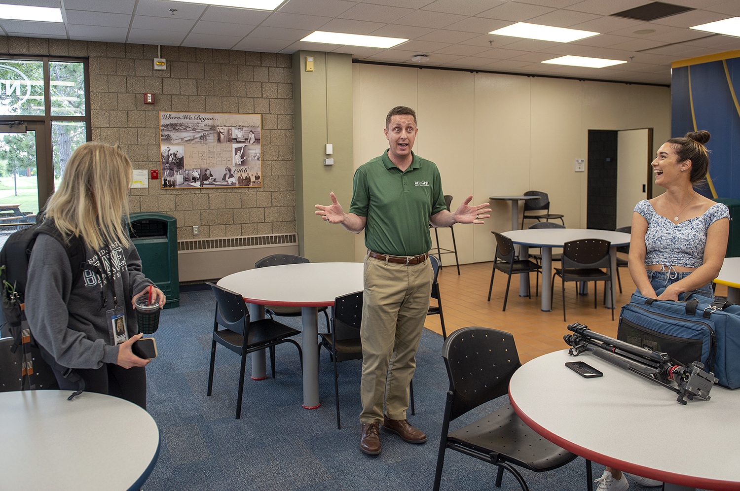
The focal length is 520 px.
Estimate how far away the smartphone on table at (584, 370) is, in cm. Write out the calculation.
Opposite edges: (565, 363), (602, 375)
Real size ≈ 14.4 cm
Size in pixels = √((602 - 565)² + (375 - 363)²) = 39 px
Distance = focal length · real size / size in pixels = 520 · 14.4 / 39 = 192.0 cm
